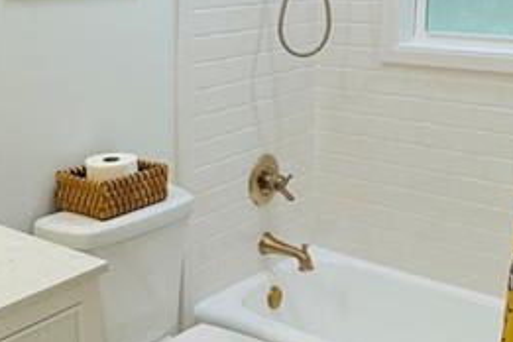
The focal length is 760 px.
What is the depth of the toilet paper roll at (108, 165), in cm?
194.1
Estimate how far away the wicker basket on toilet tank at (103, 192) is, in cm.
190.3
